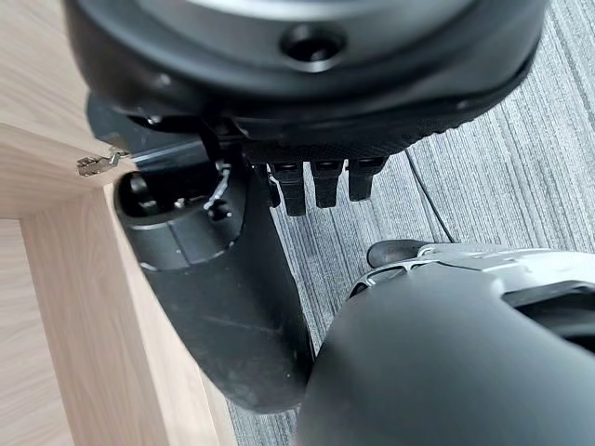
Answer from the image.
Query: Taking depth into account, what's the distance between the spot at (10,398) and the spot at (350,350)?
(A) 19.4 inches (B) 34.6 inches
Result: (A)
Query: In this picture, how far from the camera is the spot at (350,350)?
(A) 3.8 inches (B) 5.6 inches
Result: (A)
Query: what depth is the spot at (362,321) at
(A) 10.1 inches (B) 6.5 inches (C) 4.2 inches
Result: (C)
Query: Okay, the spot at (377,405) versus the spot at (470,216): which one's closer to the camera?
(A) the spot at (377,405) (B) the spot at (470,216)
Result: (A)
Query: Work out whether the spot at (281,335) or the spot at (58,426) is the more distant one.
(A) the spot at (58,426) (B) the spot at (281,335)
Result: (A)
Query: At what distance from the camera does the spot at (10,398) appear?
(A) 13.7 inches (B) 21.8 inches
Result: (A)
